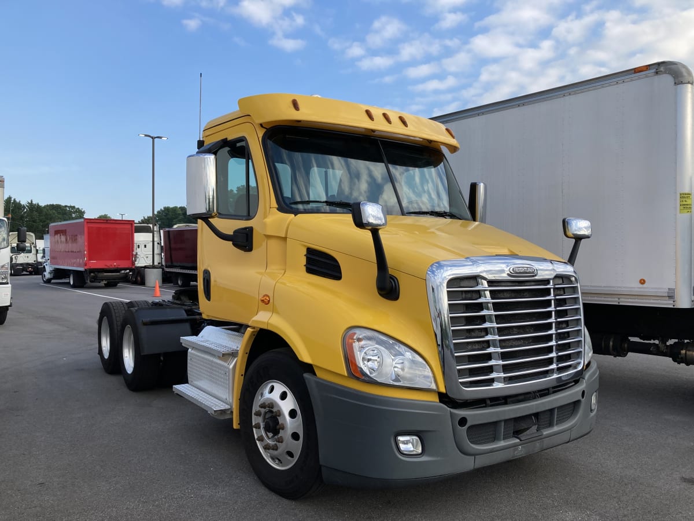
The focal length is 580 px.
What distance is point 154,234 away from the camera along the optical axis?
106 ft

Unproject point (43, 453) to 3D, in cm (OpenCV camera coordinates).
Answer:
(-252, 160, 484)

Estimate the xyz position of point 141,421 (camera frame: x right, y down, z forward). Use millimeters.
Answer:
(-2018, 1580, 5742)

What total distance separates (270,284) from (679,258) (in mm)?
4092

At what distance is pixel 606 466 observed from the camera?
4.62 m

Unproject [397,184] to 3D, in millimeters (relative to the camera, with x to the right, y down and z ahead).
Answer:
(402, -606, 4684)

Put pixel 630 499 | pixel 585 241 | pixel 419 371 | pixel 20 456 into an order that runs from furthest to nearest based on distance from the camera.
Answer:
1. pixel 585 241
2. pixel 20 456
3. pixel 630 499
4. pixel 419 371

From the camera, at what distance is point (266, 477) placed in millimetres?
3982

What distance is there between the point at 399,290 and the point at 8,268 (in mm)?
12214

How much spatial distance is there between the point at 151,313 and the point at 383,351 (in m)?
4.19

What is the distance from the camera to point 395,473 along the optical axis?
324cm

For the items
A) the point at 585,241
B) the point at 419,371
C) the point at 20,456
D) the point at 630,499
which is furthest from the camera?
the point at 585,241

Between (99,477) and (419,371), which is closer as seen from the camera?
(419,371)

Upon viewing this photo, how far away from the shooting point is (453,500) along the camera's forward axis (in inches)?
155

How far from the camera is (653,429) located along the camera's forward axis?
18.6ft

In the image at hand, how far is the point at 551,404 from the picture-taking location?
3670 mm

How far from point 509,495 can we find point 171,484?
2.39m

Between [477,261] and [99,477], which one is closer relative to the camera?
[477,261]

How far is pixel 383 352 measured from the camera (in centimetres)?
330

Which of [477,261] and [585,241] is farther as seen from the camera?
[585,241]

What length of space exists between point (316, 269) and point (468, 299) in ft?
3.55

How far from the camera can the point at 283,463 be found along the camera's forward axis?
12.7 feet

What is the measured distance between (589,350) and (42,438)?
4.69 m
